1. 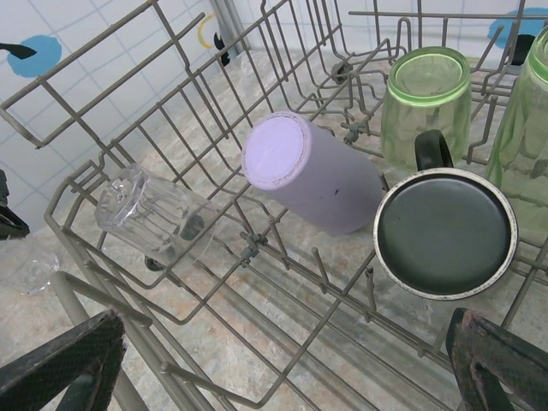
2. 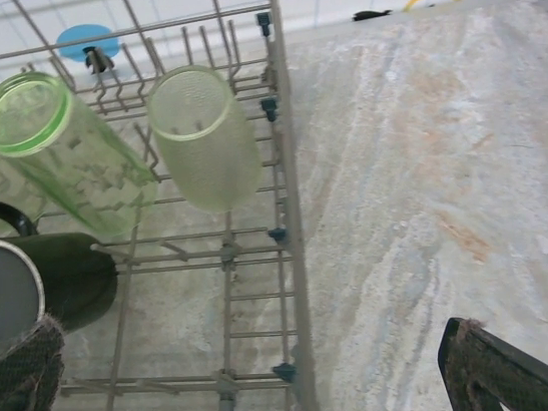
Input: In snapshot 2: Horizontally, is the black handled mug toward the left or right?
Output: Left
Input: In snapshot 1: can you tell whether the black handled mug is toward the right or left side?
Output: Right
